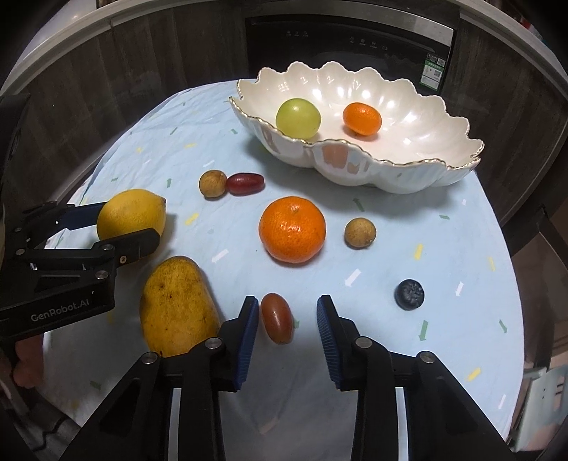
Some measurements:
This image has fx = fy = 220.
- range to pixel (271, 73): 0.234 m.
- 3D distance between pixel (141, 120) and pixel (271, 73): 0.248 m.
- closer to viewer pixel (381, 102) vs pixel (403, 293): Pixel (403, 293).
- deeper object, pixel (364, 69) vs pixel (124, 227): Pixel (364, 69).
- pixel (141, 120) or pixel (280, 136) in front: Pixel (280, 136).
